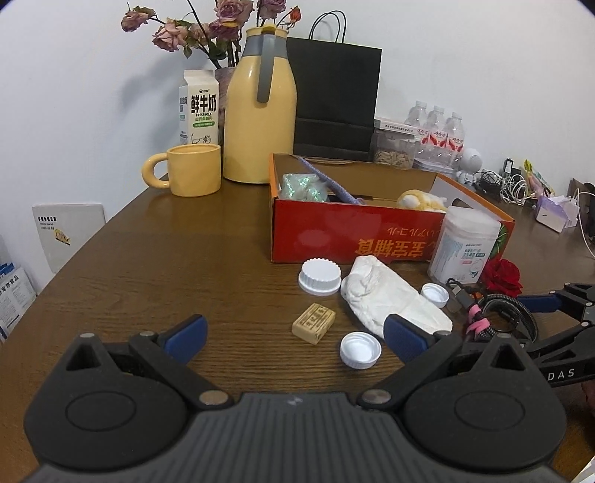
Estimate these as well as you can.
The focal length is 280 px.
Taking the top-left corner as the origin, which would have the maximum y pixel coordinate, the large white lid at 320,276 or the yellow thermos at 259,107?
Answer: the large white lid
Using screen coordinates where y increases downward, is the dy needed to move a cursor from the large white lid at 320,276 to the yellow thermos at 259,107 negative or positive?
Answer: negative
